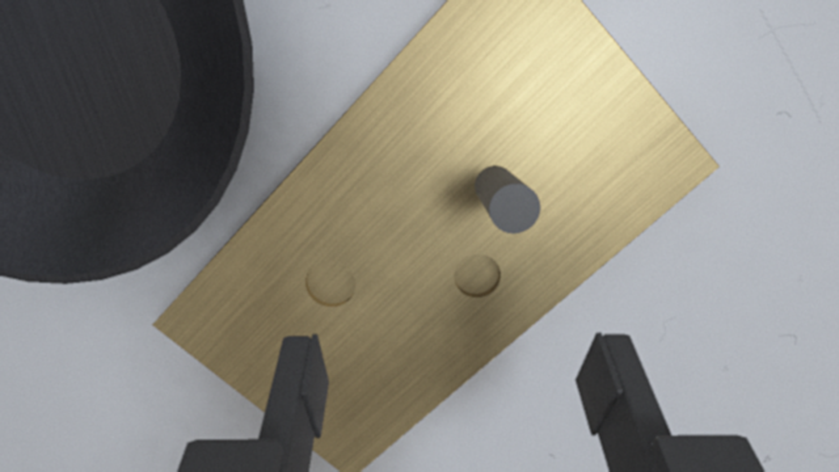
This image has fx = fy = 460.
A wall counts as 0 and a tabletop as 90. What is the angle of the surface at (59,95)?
Approximately 90°
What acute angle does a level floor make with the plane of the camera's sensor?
Approximately 16°
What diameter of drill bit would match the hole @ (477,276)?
Approximately 1.7 cm
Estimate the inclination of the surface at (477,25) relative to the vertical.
Approximately 90°
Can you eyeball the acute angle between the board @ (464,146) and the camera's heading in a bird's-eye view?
Approximately 43°
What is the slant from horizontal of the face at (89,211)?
Approximately 34°
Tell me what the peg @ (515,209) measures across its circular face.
Approximately 1.4 cm
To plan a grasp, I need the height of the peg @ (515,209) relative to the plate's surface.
Approximately 3.8 cm
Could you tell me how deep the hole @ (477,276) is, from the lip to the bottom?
Approximately 0.4 cm
